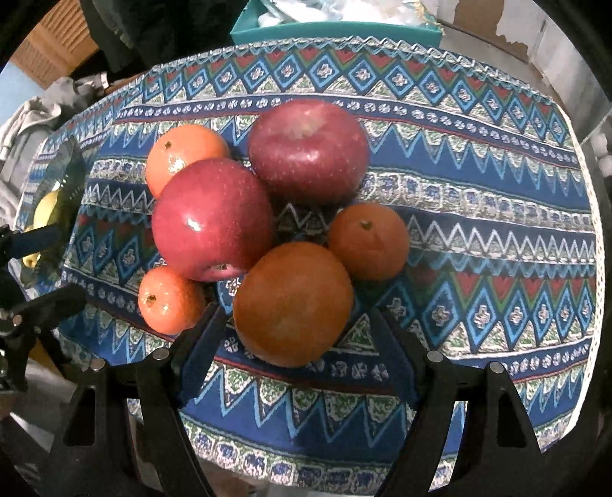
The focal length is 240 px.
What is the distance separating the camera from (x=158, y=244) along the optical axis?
4.44 inches

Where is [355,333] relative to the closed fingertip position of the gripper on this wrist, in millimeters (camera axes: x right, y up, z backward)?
(35, -17, -7)

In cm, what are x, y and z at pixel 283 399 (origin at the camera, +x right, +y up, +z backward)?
(-0.8, -9.3, -12.3)

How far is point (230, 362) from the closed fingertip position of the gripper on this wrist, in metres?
0.06

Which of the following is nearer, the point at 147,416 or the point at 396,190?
the point at 147,416

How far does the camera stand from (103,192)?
0.18 metres

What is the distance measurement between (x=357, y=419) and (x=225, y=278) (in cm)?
11.8

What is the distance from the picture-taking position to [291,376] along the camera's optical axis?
13.0 centimetres

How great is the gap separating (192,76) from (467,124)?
0.986 ft

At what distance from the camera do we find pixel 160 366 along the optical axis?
61mm

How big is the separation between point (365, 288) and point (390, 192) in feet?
0.24

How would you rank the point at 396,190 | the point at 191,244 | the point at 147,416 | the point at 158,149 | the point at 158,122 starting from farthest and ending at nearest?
the point at 158,122 > the point at 396,190 > the point at 158,149 > the point at 191,244 > the point at 147,416

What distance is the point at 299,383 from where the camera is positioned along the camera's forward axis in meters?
0.13

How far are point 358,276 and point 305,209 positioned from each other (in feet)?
0.22

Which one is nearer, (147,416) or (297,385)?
(147,416)

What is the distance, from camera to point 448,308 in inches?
5.13

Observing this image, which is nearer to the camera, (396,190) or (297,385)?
(297,385)

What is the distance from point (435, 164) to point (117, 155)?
12.45 inches

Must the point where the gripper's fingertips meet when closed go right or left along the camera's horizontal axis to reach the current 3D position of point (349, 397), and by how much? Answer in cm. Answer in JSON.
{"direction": "right", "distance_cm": 3.1}

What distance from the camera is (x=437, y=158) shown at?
15.6cm

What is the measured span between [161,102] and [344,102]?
0.21m

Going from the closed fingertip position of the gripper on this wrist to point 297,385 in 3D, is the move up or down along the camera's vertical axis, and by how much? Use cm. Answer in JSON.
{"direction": "down", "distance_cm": 4.8}

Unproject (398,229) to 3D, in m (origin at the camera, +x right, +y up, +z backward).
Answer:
(0.053, 0.009, -0.114)

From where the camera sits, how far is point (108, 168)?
19.0 cm

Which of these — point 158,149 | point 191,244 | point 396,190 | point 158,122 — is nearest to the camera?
point 191,244

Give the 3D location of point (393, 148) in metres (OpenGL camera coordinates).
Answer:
(0.077, 0.078, -0.164)

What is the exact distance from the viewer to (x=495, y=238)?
132 mm
